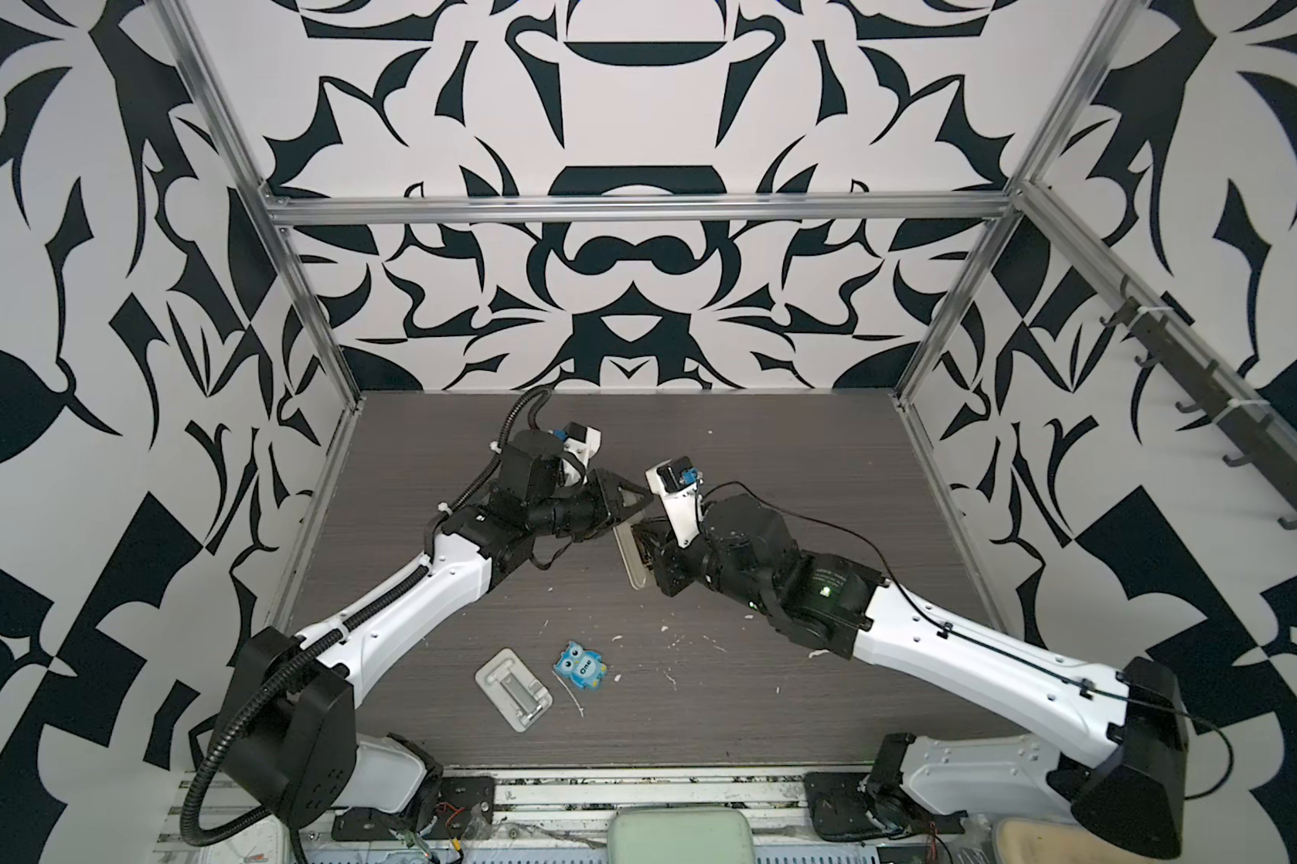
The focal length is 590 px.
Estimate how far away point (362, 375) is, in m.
1.245
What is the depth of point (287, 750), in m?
0.416
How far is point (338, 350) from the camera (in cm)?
118.1
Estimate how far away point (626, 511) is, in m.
0.721
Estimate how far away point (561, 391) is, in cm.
127.3
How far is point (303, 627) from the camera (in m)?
0.455
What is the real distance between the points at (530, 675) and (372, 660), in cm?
42.2
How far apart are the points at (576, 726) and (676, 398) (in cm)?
68.4
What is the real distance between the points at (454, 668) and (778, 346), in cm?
85.2
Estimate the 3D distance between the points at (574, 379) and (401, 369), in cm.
36.4
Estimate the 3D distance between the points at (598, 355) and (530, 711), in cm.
68.9
